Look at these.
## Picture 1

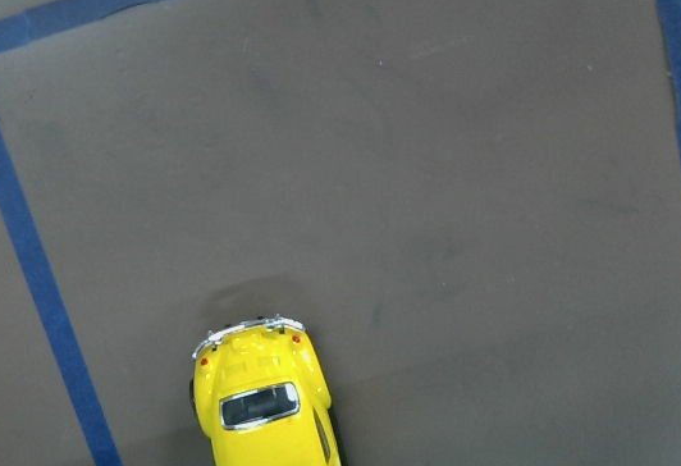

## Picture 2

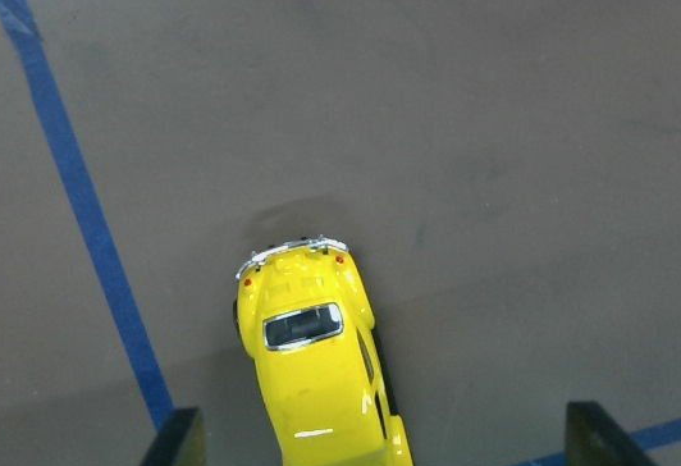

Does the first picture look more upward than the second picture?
Yes
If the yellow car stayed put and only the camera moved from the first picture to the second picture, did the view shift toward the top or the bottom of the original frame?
The bottom
